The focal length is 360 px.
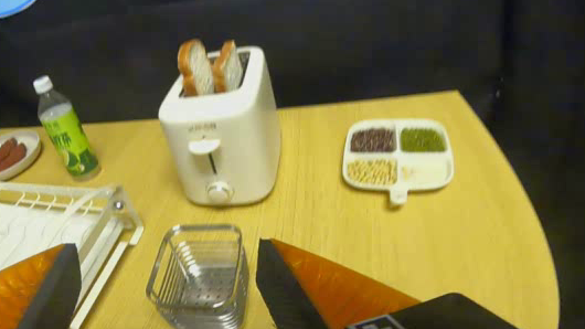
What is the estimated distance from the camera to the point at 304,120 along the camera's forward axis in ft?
2.094

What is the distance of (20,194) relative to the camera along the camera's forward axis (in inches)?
19.69

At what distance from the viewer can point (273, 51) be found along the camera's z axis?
68.2 cm

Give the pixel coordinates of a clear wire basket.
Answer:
(201,277)

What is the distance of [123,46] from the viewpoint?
640 mm

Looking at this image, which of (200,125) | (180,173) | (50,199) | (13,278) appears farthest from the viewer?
(50,199)

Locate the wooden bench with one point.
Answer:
[447,239]

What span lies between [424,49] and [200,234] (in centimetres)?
63.4

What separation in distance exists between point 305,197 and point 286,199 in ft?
0.082

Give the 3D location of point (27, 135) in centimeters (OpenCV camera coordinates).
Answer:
(-57.6, -5.7, 63.8)

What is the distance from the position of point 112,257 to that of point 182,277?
11.5 centimetres

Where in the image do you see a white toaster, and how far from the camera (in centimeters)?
[221, 133], 38.9 centimeters

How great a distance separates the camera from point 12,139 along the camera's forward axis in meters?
0.632

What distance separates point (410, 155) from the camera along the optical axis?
49.4 cm

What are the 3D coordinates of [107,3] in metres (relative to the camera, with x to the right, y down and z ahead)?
(-0.346, -0.361, 0.571)

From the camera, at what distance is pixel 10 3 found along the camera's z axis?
0.522 m

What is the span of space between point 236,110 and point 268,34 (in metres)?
0.351

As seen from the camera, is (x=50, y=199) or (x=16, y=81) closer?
(x=50, y=199)

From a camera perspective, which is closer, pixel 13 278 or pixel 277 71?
pixel 13 278

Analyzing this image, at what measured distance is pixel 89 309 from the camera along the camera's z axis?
331 millimetres
